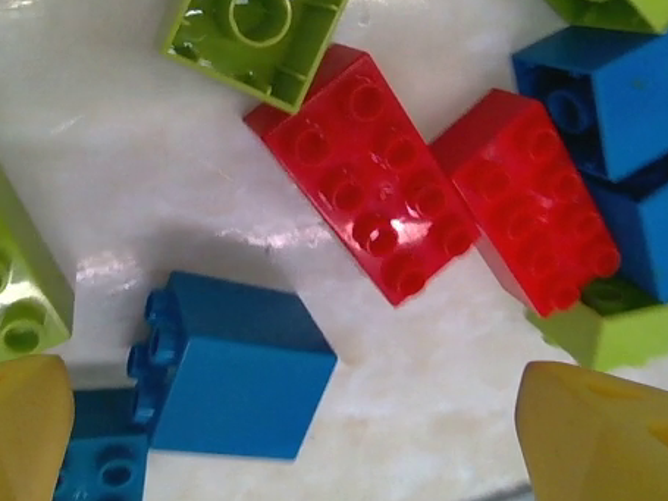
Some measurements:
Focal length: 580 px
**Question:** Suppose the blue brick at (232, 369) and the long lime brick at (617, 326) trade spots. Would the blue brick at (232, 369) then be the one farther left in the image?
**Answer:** No.

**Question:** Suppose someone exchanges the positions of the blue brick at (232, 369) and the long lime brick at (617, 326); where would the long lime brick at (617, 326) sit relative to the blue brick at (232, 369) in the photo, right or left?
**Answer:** Left.

